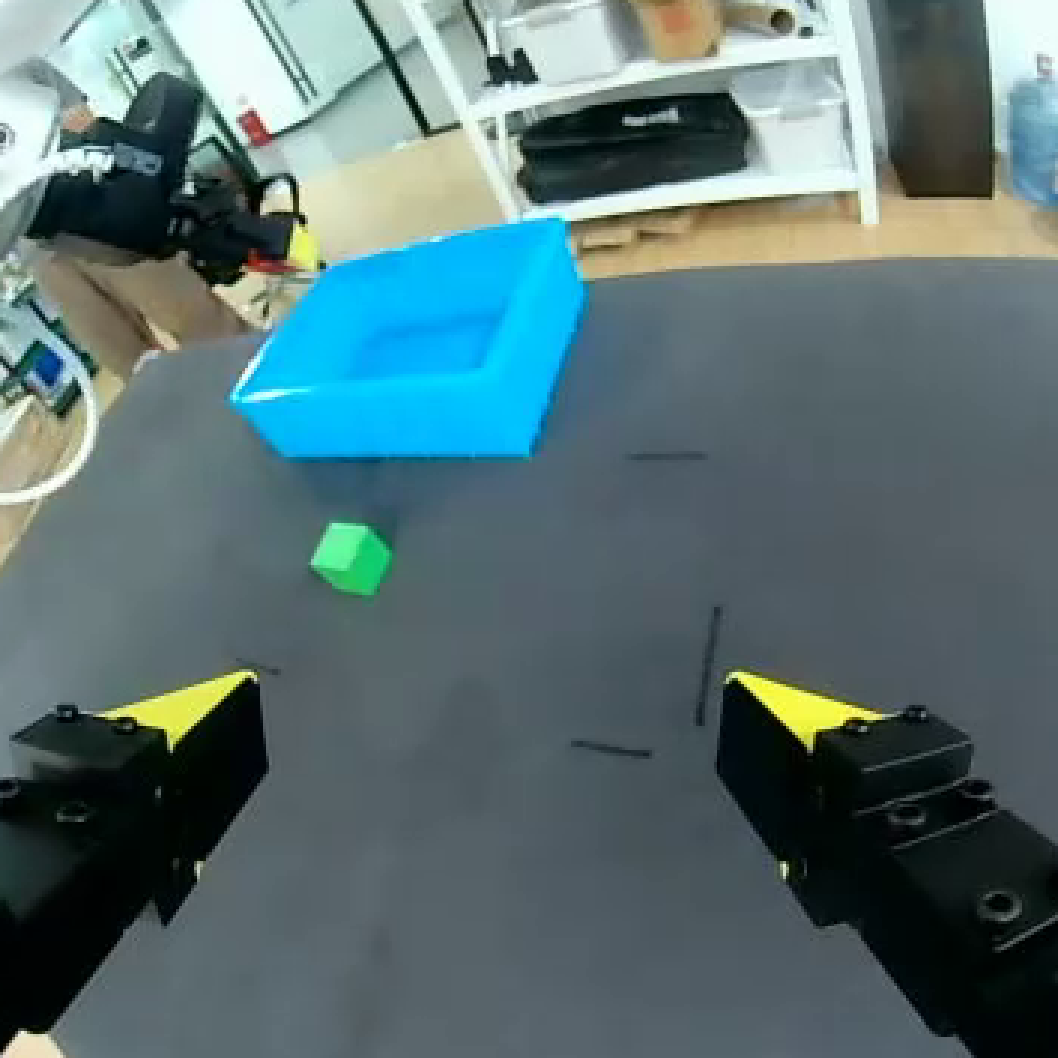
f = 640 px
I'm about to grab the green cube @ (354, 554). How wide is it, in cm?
4.2
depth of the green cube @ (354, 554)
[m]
0.348
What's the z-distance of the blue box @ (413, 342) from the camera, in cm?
51.9
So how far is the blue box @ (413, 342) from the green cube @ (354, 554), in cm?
23.0
